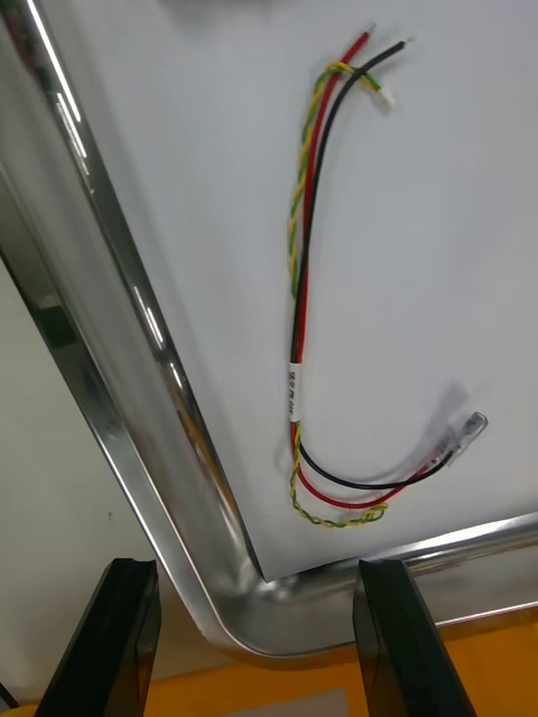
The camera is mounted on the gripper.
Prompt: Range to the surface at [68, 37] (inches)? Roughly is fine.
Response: 5

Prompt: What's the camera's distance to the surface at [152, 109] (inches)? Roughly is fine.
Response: 5

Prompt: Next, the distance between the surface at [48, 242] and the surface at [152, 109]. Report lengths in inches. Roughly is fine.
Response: 2

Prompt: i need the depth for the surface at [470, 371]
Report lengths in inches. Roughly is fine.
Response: 6

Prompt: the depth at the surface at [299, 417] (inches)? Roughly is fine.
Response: 7

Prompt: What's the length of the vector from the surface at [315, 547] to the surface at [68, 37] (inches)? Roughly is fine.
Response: 8

